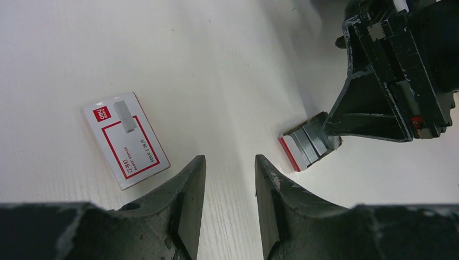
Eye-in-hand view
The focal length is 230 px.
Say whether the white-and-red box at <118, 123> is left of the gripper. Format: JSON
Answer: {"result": true}
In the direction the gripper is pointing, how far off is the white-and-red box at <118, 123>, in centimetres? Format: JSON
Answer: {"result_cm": 4}
